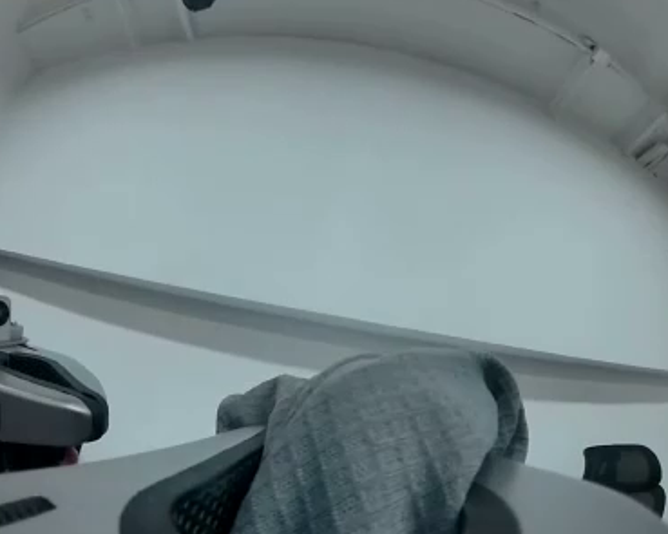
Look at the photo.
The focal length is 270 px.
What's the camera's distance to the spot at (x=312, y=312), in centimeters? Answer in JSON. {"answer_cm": 76.2}
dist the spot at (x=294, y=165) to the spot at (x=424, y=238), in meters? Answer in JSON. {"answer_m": 0.523}
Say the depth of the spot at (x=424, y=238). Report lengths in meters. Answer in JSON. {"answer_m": 0.883}
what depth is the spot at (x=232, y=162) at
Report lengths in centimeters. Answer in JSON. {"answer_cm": 96.1}
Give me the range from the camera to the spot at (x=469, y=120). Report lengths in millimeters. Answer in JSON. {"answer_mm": 1204}
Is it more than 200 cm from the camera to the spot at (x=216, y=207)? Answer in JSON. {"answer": false}
